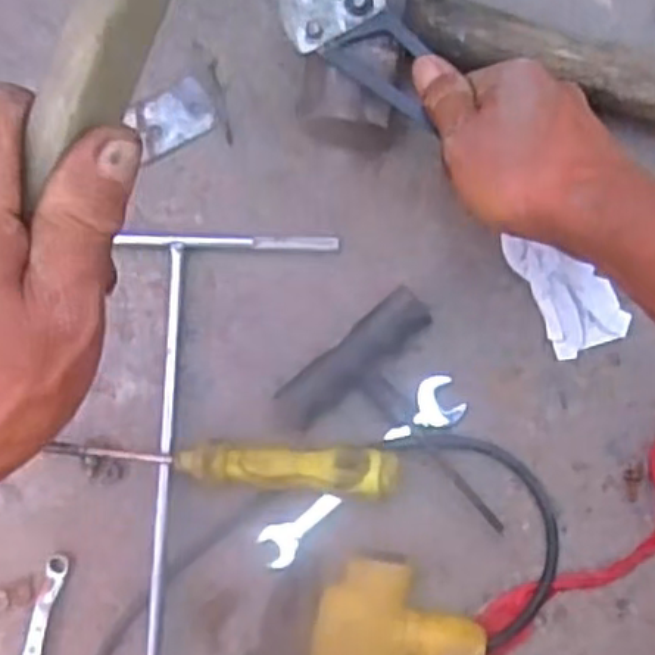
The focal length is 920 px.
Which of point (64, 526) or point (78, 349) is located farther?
point (64, 526)

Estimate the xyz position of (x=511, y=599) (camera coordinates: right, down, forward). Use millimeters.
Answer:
(101, 150, 490)

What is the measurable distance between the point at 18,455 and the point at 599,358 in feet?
1.07

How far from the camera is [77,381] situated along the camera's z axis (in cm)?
29.7

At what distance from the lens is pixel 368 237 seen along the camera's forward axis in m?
0.52

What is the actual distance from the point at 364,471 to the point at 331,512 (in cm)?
4.6

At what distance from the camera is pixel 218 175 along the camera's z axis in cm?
53.9

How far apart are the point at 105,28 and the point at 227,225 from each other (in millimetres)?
259

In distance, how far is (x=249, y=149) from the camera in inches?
21.14

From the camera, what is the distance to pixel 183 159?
54.1cm

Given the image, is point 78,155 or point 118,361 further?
point 118,361

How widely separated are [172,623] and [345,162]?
275mm

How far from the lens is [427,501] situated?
19.49 inches

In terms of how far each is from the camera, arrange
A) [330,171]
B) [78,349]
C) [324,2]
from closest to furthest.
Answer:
1. [78,349]
2. [324,2]
3. [330,171]

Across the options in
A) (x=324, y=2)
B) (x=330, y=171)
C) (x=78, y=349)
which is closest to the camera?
(x=78, y=349)

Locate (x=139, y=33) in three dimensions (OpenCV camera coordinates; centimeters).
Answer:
(-5.6, -8.8, 29.1)

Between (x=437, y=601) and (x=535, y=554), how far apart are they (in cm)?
5.9

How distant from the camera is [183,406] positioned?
53.2cm

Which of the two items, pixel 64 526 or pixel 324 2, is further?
pixel 64 526

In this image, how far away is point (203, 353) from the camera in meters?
0.53

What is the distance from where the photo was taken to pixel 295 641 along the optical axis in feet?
1.68

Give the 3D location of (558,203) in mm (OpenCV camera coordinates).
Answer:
(98, -53, 385)

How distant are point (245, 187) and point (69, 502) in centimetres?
20.5
